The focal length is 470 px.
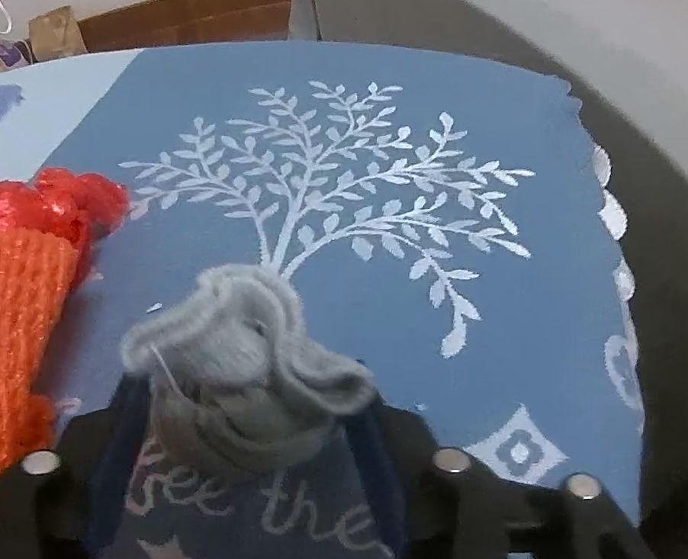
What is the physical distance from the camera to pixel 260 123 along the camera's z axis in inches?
9.92

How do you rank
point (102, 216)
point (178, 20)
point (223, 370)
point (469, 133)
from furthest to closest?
point (178, 20) → point (469, 133) → point (102, 216) → point (223, 370)

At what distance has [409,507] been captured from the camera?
0.244 feet

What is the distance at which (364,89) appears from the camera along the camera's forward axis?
273 mm

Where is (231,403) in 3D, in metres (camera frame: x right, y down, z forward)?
(-0.025, 0.029, 0.105)

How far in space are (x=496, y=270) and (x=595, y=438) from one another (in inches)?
3.03

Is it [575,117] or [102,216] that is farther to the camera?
[575,117]

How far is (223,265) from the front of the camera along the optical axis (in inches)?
7.30

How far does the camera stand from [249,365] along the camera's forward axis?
106 millimetres

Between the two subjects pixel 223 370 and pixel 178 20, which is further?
pixel 178 20

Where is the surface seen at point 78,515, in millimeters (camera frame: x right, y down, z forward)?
(-42, 41, 62)

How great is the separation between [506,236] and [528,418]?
0.268ft

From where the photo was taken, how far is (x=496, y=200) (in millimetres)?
208

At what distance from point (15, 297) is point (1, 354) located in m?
0.019

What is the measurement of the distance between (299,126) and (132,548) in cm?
21.6

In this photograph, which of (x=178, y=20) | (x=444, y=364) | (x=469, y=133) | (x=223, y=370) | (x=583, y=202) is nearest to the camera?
(x=223, y=370)

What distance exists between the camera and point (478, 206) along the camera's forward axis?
20.6 centimetres

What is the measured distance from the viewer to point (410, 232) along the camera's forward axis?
19.6cm

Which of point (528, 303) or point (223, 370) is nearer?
point (223, 370)

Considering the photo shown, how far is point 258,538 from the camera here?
0.120 meters

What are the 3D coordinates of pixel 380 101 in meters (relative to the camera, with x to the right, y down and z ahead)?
(0.025, -0.103, 0.263)

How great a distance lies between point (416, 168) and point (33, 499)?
0.207 m

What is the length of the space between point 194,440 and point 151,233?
116mm
